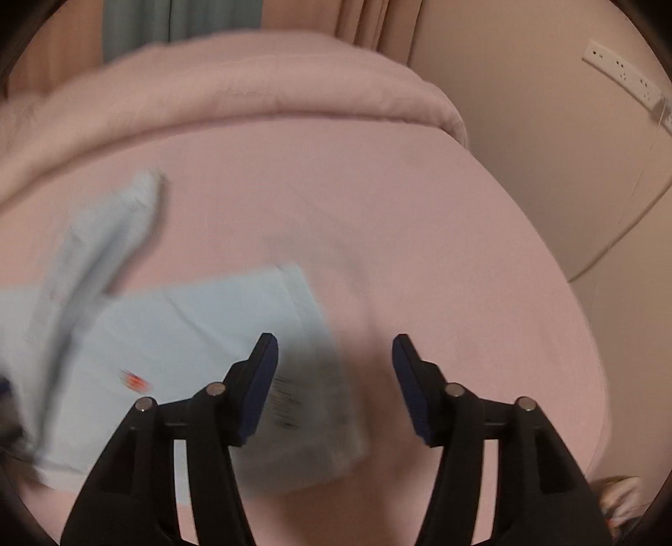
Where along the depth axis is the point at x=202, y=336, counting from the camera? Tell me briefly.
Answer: Around 0.125 m.
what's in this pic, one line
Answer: A slightly blurry wrist-cam view of a two-finger black gripper over a pink bed with a light blue fabric item on it.
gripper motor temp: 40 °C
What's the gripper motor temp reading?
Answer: 40 °C
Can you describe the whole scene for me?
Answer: A light blue piece of clothing or cloth with a small red-orange mark lies on a pink-covered bed, with the black gripper fingers open in front. A pink cover is bunched along the far side of the bed, with curtains behind it. A white power strip is mounted on the beige wall to the right.
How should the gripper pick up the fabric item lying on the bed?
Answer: Pinch an edge of the fabric gently and lift slowly so it doesn't drag the sheet along.
